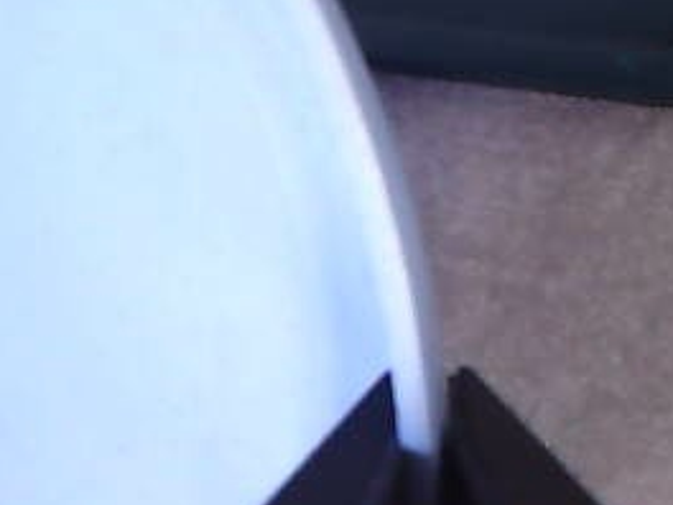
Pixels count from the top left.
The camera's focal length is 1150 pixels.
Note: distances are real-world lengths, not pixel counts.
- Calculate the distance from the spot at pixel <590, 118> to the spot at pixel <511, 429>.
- Roughly 17.4 centimeters
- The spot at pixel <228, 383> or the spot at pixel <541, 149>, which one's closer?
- The spot at pixel <228, 383>
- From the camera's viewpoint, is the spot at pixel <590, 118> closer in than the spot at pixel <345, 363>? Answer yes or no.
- No
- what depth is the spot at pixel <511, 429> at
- Roughly 10.5 centimeters
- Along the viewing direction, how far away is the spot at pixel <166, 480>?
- Roughly 16.3 centimeters
